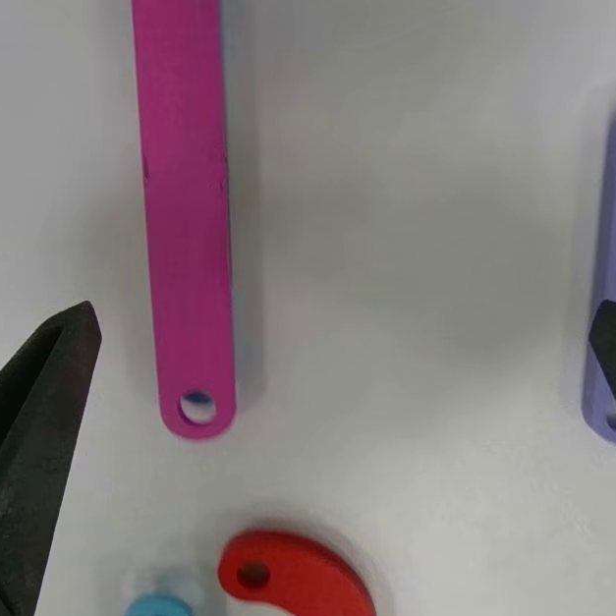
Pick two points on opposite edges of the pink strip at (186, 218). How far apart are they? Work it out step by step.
Real size ~ 2.0 cm
Edge pixels: (146, 220), (228, 216)
Size in the image = sqrt((228 - 146)**2 + (220 - 216)**2) = 82 px
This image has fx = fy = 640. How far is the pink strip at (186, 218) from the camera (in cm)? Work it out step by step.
Distance = focal length * real size / size in the image = 640 * 2.0 / 82 = 15.6 cm
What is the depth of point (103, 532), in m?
0.186
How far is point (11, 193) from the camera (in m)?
0.168
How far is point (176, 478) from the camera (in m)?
0.182
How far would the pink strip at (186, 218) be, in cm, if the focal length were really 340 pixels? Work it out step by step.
Distance = focal length * real size / size in the image = 340 * 2.0 / 82 = 8.3 cm
